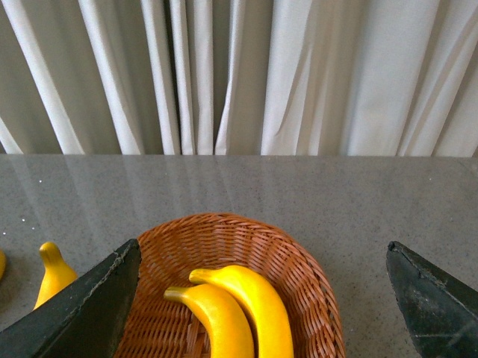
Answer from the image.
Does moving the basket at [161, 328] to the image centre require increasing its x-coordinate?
yes
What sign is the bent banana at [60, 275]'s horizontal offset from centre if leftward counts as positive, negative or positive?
positive
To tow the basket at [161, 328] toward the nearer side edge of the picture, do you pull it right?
no
